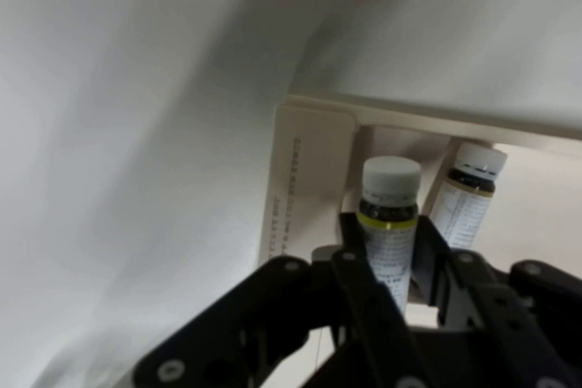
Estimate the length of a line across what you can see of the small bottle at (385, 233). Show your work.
Actual span ≈ 2.0 cm
Edges: (363, 230), (415, 237)
Apparent span = sqrt((415 - 363)^2 + (237 - 230)^2) = 52 px
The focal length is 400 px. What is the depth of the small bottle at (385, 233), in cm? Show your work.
Depth = focal length * actual span / apparent span = 400 * 2.0 / 52 = 15.4 cm
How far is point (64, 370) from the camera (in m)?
0.229
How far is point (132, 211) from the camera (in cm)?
20.3
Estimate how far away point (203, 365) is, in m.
0.082
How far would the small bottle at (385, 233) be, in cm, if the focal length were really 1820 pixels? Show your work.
Depth = focal length * actual span / apparent span = 1820 * 2.0 / 52 = 70.0 cm
